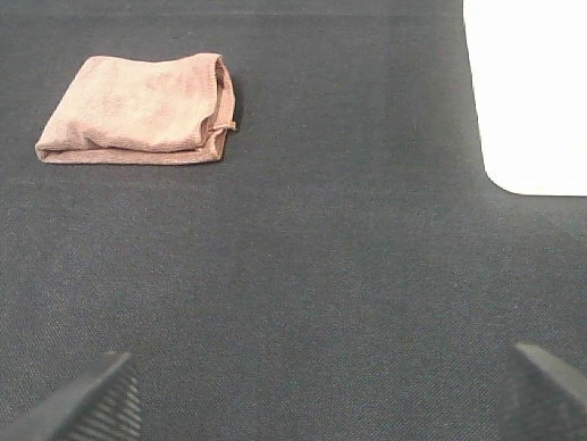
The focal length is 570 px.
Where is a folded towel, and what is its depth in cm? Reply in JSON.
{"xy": [136, 109], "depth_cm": 53.1}
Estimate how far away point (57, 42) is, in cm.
65.5
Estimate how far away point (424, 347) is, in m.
0.39
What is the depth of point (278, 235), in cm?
45.9
